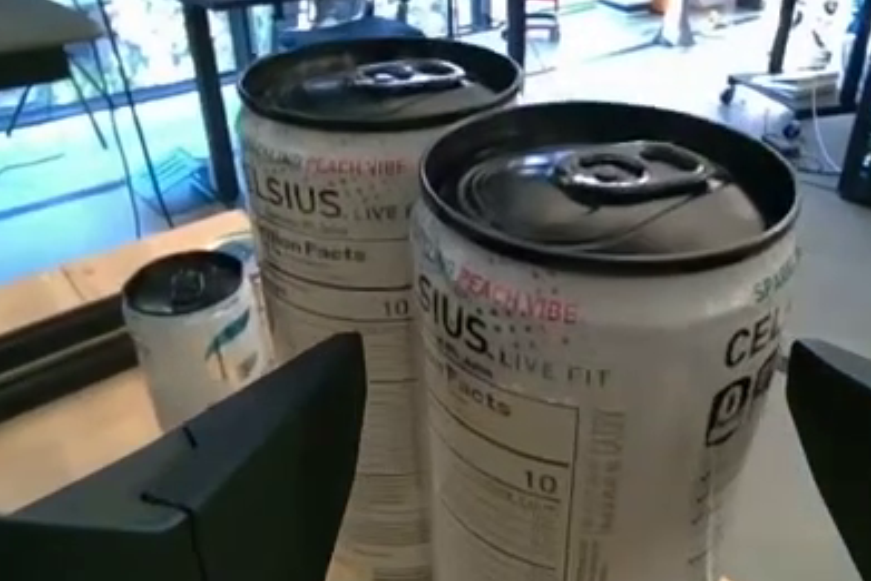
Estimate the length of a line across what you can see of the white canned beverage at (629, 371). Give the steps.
True size ≈ 5.2 cm
Edges: (424, 371), (774, 371)
Size in pixels = 774 − 424 = 350 px
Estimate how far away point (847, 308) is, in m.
2.16
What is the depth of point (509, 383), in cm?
9.9
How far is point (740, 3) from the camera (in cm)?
444.4
